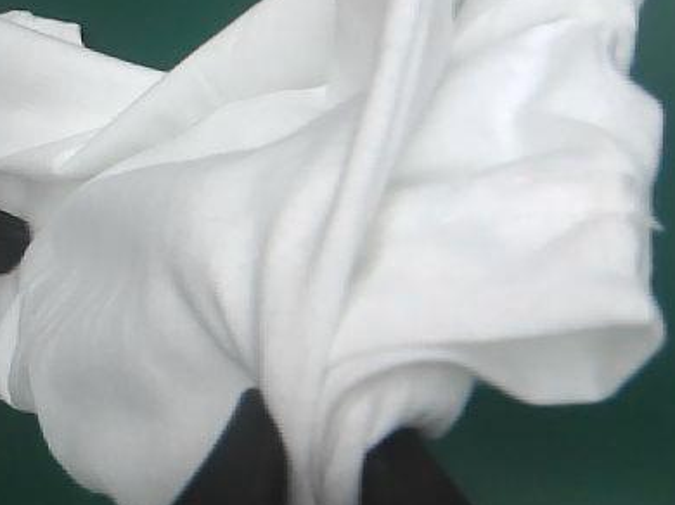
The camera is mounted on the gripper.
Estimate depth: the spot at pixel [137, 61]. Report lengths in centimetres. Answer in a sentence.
The estimated depth of the spot at pixel [137, 61] from the camera is 34.0 cm.
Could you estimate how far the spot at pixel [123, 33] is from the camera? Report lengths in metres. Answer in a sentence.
The spot at pixel [123, 33] is at a depth of 0.344 m.
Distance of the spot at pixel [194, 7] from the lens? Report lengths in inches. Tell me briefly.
The spot at pixel [194, 7] sits 13.0 in from the camera.
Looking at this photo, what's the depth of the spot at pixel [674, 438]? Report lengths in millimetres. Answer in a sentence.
The estimated depth of the spot at pixel [674, 438] from the camera is 241 mm.
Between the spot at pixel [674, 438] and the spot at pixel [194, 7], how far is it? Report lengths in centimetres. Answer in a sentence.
The spot at pixel [674, 438] lies at a distance from the spot at pixel [194, 7] of about 22.7 cm.
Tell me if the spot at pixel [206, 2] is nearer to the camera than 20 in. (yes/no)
yes
